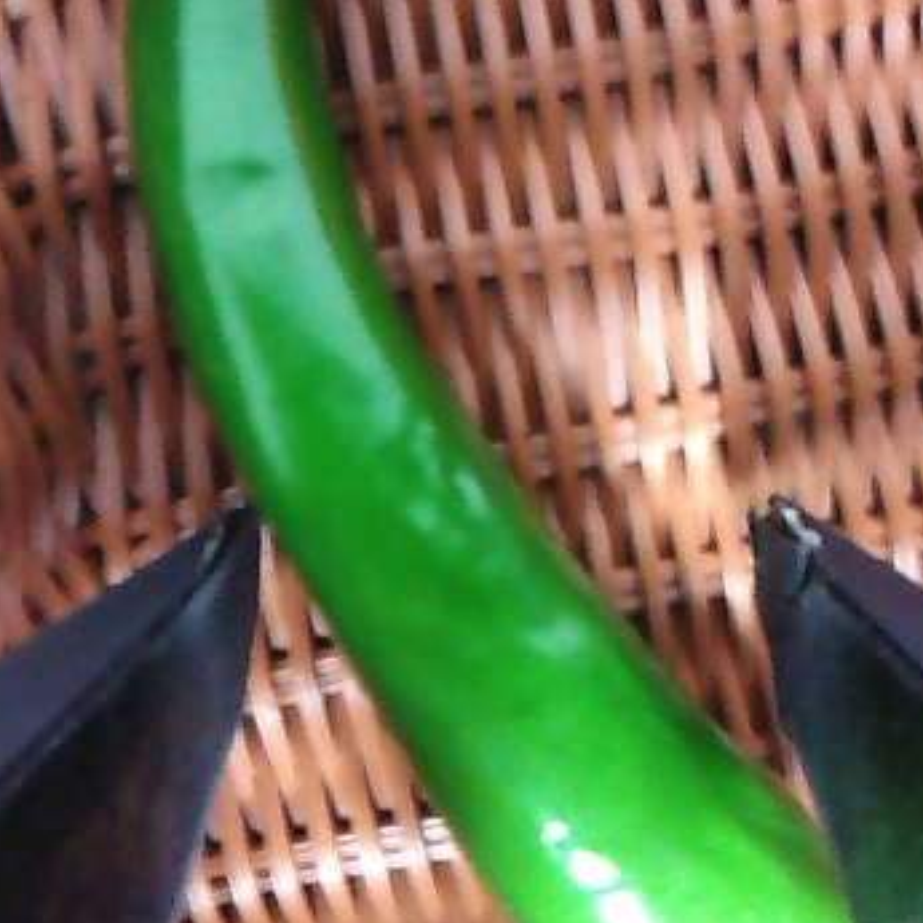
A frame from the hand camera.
Will a move to the left bring the gripper farther from the wicker basket located at column 750, row 212?
=> Yep.
In the camera view, which way is the wicker basket located at column 750, row 212 from the pepper located at column 603, row 803: left or right?
=> Right.
Hey, in this wrist-cam shot, is the pepper located at column 603, row 803 down or up from the wicker basket located at column 750, row 212?
=> Down.
